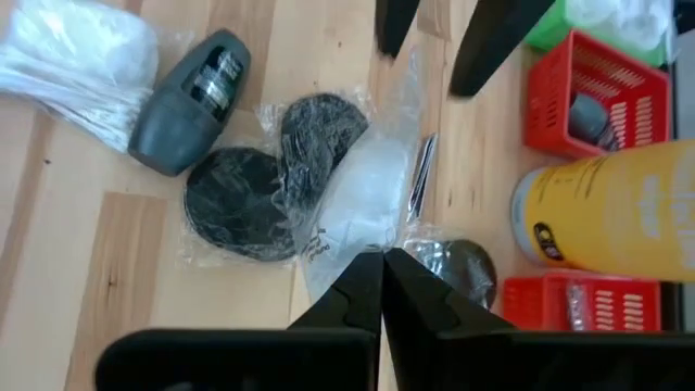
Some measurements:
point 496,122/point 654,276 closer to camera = point 654,276
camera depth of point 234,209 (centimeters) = 24.8
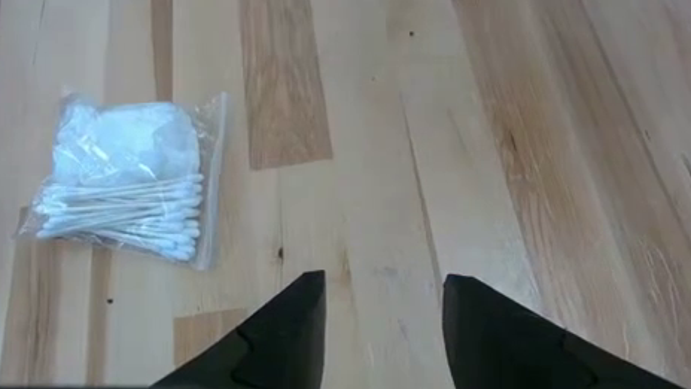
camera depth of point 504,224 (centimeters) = 24.4
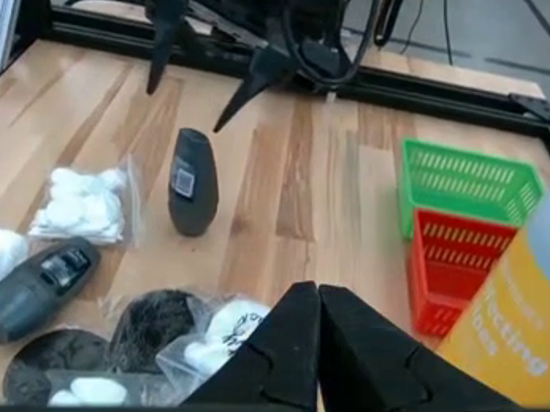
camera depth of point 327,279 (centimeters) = 47.8
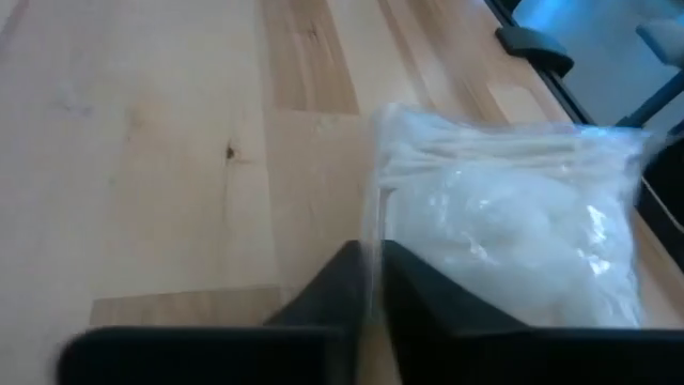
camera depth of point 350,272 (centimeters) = 8.1
